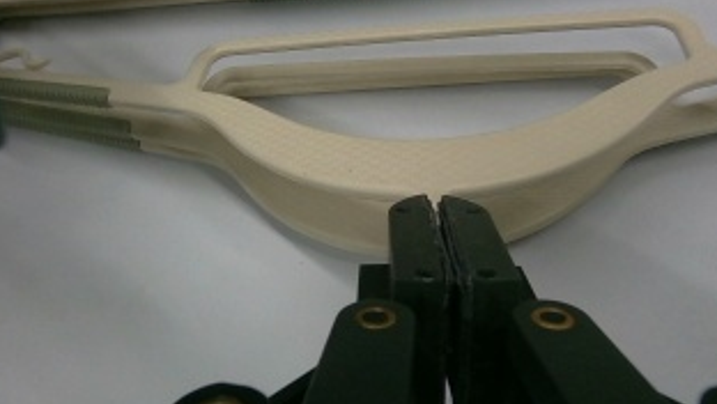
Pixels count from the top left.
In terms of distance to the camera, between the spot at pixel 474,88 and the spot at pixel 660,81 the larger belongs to the spot at pixel 474,88.
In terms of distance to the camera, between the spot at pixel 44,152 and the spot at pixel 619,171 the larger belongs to the spot at pixel 44,152.
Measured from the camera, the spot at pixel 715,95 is 14.5cm away.
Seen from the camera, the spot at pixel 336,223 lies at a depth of 14.0cm.
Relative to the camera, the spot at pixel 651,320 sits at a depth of 12.6cm.
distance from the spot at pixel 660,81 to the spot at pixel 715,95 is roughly 5.0cm
